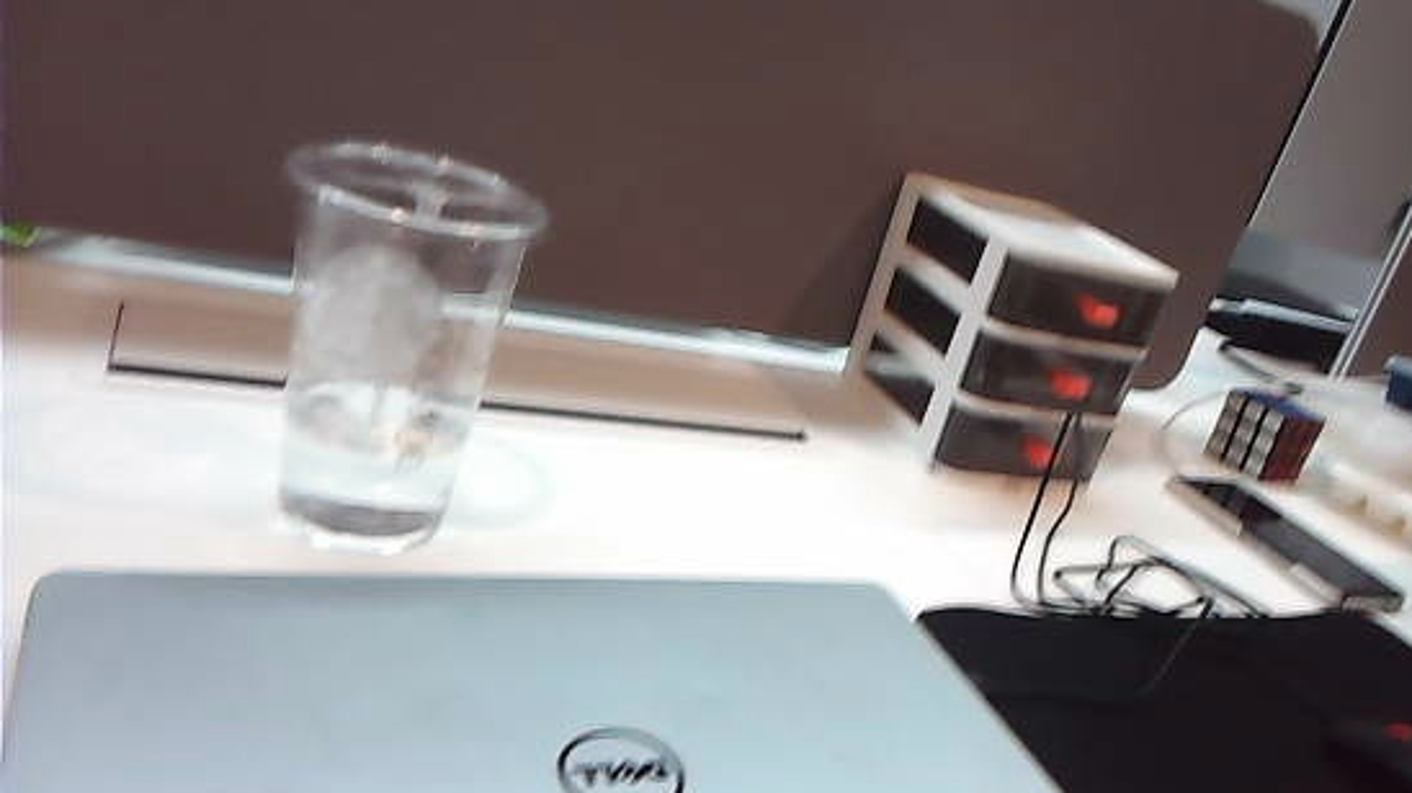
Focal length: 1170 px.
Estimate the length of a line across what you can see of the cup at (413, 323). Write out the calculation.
Real span: about 16.0 cm
Endpoints: (410, 545), (416, 153)
Span in pixels = sqrt((416 - 410)^2 + (545 - 153)^2) = 392 px
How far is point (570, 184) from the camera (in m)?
0.72
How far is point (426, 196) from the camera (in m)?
0.46
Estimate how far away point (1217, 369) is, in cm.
130.6
